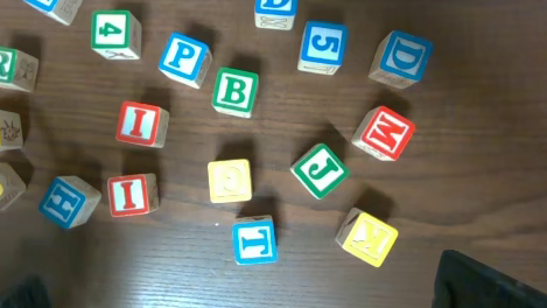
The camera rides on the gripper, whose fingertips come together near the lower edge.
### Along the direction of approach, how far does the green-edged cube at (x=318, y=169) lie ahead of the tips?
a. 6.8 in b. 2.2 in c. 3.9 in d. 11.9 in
a

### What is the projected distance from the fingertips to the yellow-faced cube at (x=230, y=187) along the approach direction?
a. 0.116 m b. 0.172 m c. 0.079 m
b

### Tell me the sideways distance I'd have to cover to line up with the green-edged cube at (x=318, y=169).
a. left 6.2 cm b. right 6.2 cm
b

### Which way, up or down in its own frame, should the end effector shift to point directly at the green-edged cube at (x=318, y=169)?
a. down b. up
a

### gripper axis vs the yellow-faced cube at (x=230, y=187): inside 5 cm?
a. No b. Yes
a

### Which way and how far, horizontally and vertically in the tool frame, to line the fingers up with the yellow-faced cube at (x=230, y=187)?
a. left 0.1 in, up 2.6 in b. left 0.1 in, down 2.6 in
b

